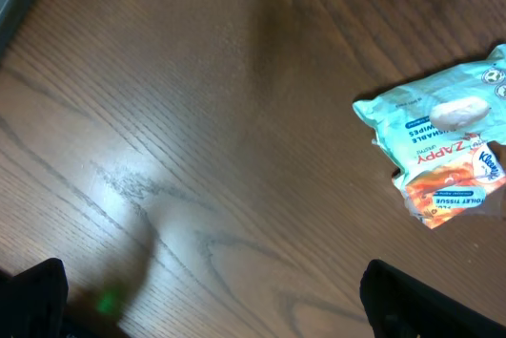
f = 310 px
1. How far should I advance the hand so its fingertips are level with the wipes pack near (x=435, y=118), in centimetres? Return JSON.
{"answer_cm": 16.3}
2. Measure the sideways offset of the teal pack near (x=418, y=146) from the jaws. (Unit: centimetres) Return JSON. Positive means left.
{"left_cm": -16.2}
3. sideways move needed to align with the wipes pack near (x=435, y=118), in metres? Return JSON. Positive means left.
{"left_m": -0.175}
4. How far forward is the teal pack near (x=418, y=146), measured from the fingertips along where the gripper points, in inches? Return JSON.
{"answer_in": 6.1}
